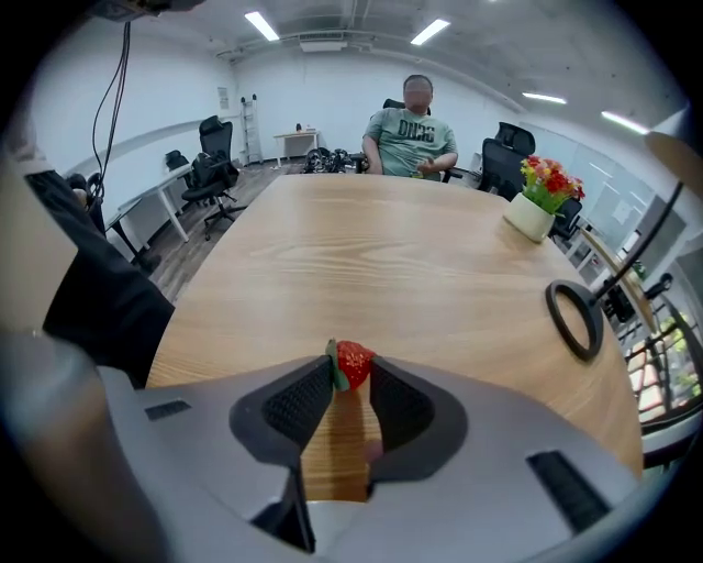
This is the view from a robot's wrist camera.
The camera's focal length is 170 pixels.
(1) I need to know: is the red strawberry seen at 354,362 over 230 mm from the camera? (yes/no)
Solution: no
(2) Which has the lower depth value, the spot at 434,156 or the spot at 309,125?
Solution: the spot at 434,156
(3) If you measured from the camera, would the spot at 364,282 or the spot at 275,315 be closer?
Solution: the spot at 275,315
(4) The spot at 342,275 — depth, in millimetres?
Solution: 183 mm
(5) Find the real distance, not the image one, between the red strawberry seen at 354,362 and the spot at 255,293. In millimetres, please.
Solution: 126 mm
